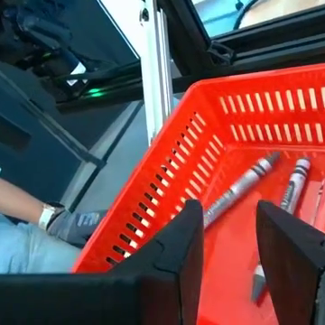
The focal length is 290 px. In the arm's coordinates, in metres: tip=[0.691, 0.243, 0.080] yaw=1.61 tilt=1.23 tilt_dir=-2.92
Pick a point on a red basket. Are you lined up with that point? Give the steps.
Red basket: at (273, 79)
Spot straight below the gripper: (284, 286)
Gap right in the image ≈ 0.029 m, after correcting for the viewing angle (in raw pixels, the point is left of the landing spot)
Gap up in the image ≈ 0.101 m
Image right, in the arm's axes = (cos(yaw), sin(yaw)) = (cos(1.61), sin(1.61)) = (-0.039, 0.999)
Image up, in the arm's axes = (-sin(yaw), cos(yaw)) = (-0.999, -0.039)
Move = gap right * image right + gap up * image up = 0.029 * (-0.039, 0.999) + 0.101 * (-0.999, -0.039) = (-0.102, 0.025) m
Goal = tip + move = (0.691, 0.243) + (-0.102, 0.025) = (0.589, 0.268) m
Distance to move = sqrt((-0.102)^2 + 0.025^2) = 0.105 m
Lined up (within 0.02 m)? 0.105 >= 0.02, so no
